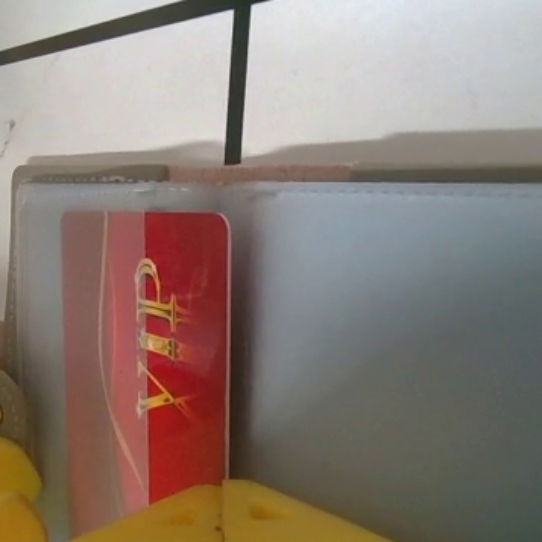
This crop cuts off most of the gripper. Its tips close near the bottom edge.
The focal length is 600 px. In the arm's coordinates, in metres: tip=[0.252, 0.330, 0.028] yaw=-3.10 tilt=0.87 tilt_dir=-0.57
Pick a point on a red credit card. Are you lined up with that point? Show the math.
Red credit card: at (144, 274)
Going straight down, the gripper lands at: (286, 490)
Error right in the picture ≈ -0.016 m
Error up in the picture ≈ 0.038 m
Picture right, in the arm's axes = (cos(yaw), sin(yaw)) = (cos(-3.10), sin(-3.10)) = (-0.999, -0.042)
Picture up, in the arm's axes = (-sin(yaw), cos(yaw)) = (0.042, -0.999)
Move = error right × picture right + error up × picture up = -0.016 × (-0.999, -0.042) + 0.038 × (0.042, -0.999) = (0.018, -0.037) m
Goal = tip + move = (0.252, 0.330) + (0.018, -0.037) = (0.270, 0.293) m
Length of the move = √(0.018² + (-0.037)²) = 0.041 m
Lined up (within 0.02 m)? 0.041 ≥ 0.02, so no
